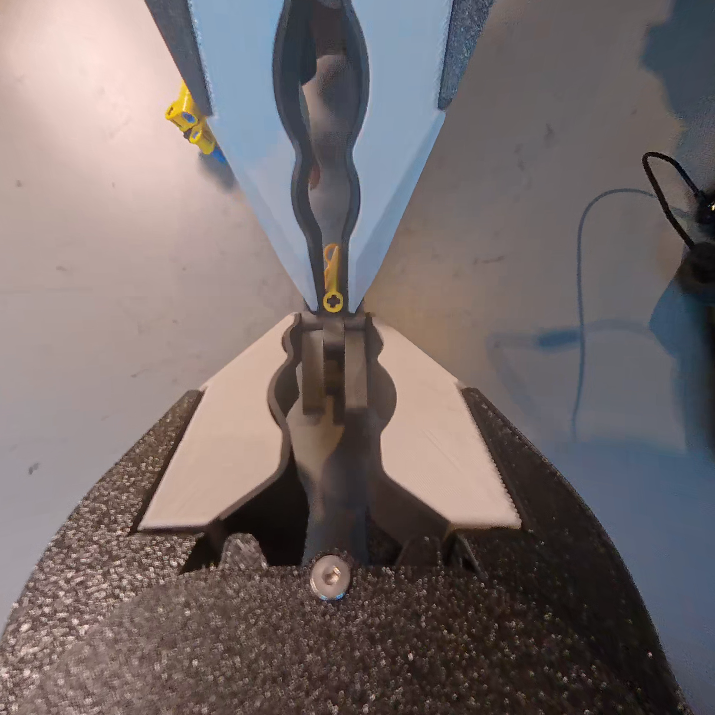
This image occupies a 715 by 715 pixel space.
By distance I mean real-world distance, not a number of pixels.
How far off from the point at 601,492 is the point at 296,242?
0.519 feet

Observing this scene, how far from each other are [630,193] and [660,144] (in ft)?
0.099

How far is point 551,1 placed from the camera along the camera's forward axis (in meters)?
0.181

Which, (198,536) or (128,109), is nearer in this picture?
(198,536)

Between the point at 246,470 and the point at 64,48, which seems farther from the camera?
the point at 64,48

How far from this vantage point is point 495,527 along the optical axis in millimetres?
65

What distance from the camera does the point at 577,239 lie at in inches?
6.55

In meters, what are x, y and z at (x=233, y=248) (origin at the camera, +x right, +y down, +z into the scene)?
(-0.058, -0.050, 0.156)

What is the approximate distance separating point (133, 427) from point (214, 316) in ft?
0.191

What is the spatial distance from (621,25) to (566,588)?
257mm

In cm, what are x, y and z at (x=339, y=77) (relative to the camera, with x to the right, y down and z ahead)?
(-1.0, -13.6, 17.0)

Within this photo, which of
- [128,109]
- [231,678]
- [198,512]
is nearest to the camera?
[231,678]

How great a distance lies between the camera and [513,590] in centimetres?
5.6

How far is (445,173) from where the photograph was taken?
16.7 cm

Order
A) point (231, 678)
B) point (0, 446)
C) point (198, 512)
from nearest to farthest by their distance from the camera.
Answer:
1. point (231, 678)
2. point (198, 512)
3. point (0, 446)

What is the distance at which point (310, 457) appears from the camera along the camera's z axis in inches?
5.78

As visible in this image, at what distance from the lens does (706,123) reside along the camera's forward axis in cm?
17.7

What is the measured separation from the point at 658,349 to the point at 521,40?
0.163m

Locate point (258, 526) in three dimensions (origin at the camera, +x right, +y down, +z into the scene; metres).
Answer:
(-0.020, 0.033, 0.068)

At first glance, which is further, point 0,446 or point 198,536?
point 0,446

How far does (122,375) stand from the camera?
14.6 cm

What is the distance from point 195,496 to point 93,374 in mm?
116

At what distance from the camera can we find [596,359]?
16.0 cm
